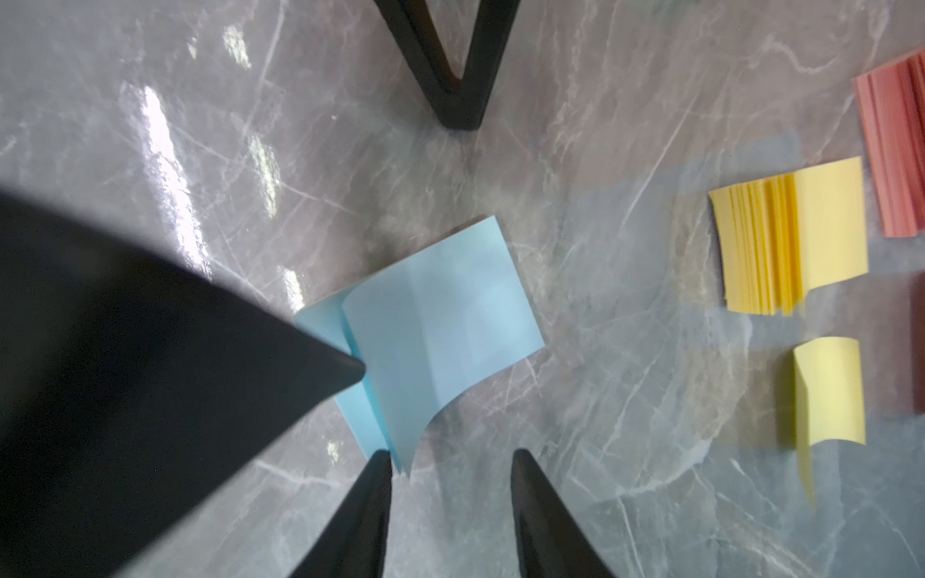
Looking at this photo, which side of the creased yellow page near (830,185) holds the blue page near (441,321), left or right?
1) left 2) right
1
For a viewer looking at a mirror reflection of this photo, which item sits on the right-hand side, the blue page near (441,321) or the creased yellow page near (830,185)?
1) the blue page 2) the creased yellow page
1
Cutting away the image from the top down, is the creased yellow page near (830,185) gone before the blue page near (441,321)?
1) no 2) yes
2
